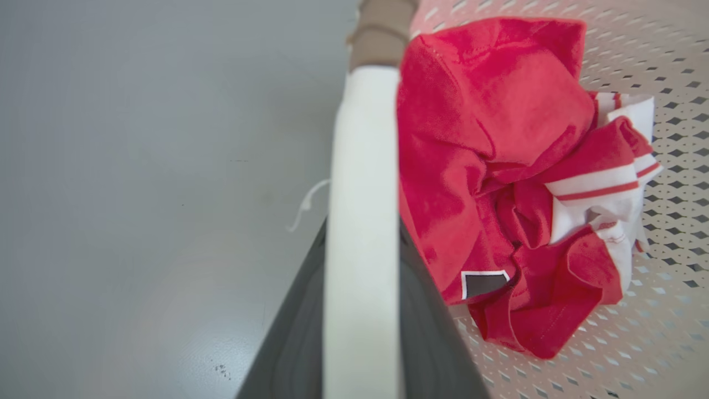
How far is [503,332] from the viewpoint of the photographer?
170 millimetres

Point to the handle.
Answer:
[362,138]
